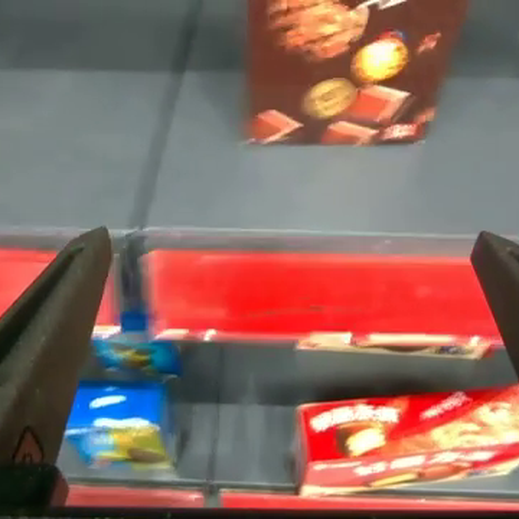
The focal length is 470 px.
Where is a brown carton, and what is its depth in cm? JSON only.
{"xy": [351, 65], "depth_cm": 20.9}
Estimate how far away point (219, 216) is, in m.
0.212
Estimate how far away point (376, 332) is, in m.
0.217
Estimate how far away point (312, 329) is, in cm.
21.5
